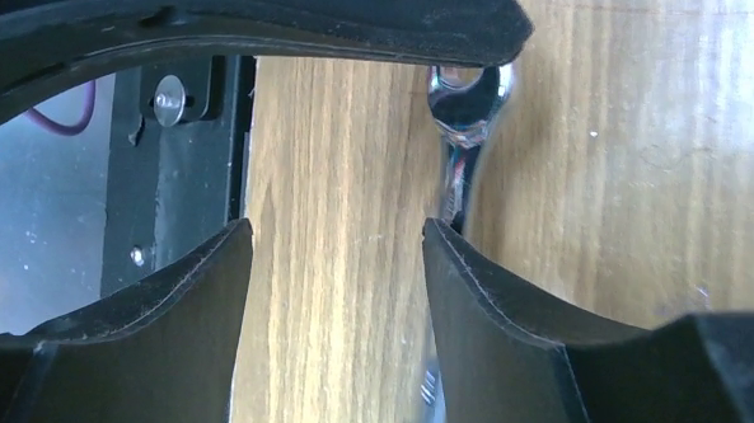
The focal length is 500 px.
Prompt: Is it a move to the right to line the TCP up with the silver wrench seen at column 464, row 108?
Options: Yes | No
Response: Yes

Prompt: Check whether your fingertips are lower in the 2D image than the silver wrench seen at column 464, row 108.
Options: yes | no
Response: yes

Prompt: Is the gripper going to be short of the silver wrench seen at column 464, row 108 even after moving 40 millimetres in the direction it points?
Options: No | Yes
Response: No

